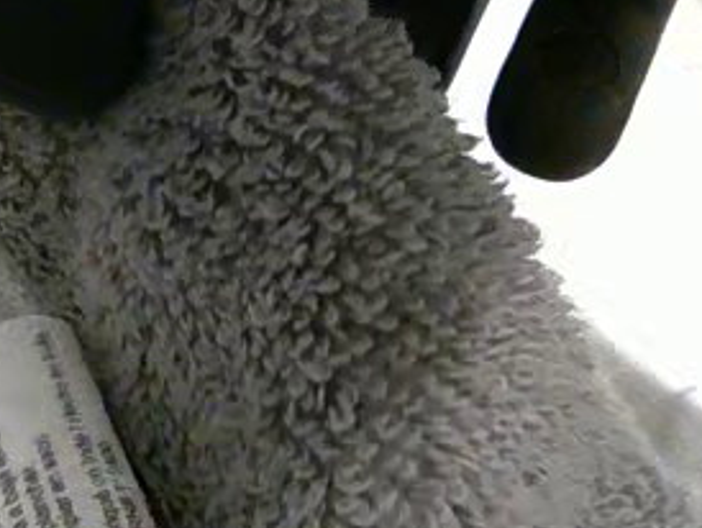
Point (x=695, y=93) lies at roughly 56.0 cm from the camera.
Point (x=685, y=73) is at a depth of 56.8 cm.
The scene depth at point (x=652, y=124) is 51.9 cm.
The z-distance from the camera to point (x=605, y=329) is 41.8 cm.
A straight line from point (x=685, y=73) to point (x=605, y=329) would be 21.5 cm long.
The straight-line distance between point (x=652, y=124) and point (x=695, y=93) is 5.9 cm.
